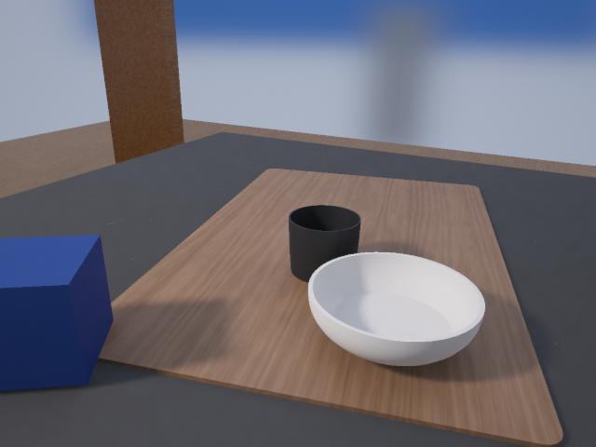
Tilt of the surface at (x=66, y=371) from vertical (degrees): 0
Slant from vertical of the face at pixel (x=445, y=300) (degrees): 39
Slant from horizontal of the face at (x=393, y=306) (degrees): 0
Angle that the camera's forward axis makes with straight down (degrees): 68
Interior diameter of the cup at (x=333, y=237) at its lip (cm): 4.9
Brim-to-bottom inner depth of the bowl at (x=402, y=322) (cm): 2.3
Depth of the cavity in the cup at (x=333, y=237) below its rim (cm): 3.3
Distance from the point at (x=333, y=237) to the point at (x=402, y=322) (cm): 7.2
